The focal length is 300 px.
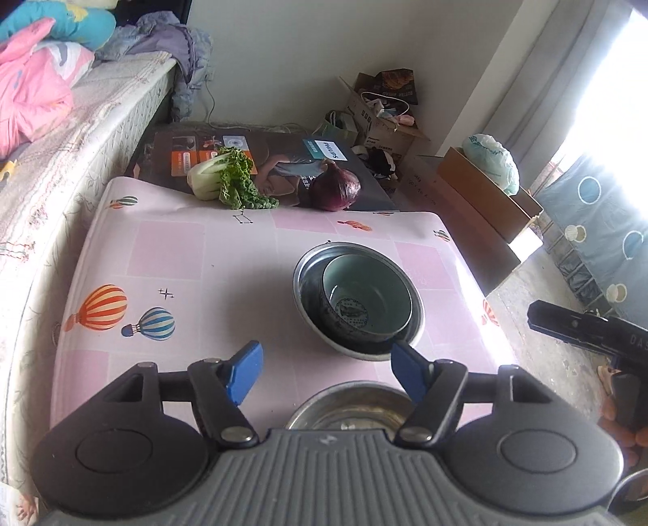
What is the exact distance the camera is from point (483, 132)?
130.9 cm

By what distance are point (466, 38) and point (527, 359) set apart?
1.636m

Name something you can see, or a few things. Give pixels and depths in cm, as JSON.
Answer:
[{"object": "ceramic bowl", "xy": [367, 300], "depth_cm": 38.2}, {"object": "leafy green vegetable", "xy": [227, 178], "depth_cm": 47.2}, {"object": "wider steel bowl", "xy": [320, 324], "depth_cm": 32.0}, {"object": "red onion", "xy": [336, 190], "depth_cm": 54.9}, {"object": "dark printed box", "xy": [280, 154], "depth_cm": 69.2}]

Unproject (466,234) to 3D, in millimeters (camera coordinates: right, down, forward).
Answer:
(497, -151, 987)

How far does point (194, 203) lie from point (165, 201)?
53mm

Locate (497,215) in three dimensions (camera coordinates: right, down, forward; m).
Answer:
(0.570, -0.204, 0.881)

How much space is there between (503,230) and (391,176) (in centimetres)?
76.8

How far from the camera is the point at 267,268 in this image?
0.393 meters

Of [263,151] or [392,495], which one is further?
[263,151]

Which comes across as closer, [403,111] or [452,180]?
[452,180]

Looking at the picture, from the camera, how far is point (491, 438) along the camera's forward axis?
2.01 inches

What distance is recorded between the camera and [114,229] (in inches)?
13.78

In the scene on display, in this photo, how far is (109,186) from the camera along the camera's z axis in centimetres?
42.4

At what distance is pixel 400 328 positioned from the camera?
0.330m

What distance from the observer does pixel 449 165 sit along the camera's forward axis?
0.961m

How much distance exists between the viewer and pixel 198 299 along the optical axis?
333mm

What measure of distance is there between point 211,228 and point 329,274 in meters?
0.187

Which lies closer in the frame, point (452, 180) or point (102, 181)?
point (102, 181)
